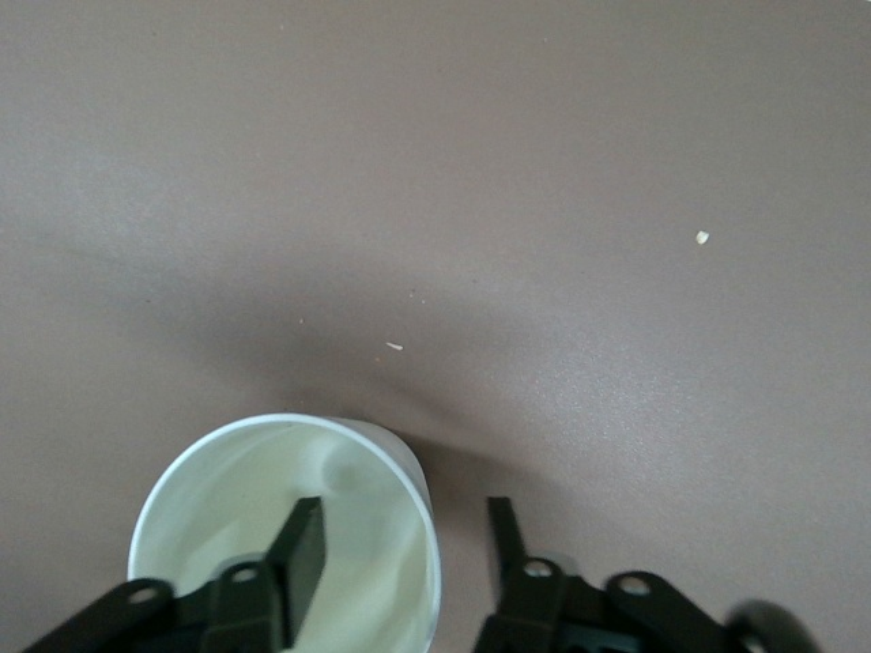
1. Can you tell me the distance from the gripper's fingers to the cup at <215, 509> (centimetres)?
5.7 centimetres
